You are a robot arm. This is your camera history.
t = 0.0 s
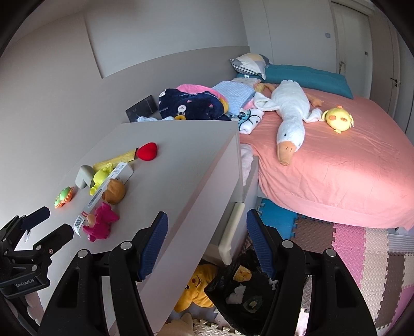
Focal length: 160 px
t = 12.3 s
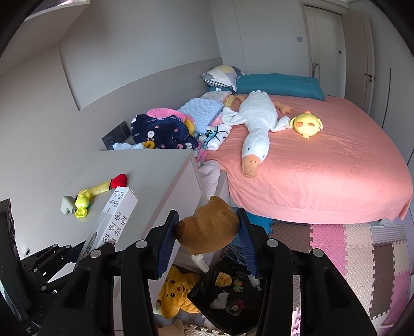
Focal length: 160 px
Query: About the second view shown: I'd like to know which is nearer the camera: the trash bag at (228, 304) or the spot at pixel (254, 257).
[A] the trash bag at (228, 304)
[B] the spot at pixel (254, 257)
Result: B
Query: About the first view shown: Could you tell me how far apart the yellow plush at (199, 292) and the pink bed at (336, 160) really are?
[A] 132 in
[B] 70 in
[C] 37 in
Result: C
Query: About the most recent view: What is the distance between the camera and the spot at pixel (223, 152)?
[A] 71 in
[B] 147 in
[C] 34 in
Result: C
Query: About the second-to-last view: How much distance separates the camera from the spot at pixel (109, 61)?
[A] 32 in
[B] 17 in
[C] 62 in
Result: B
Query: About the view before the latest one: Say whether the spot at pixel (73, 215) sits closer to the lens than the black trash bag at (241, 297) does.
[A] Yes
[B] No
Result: A
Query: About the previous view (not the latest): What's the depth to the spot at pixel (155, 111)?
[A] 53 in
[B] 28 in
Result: B
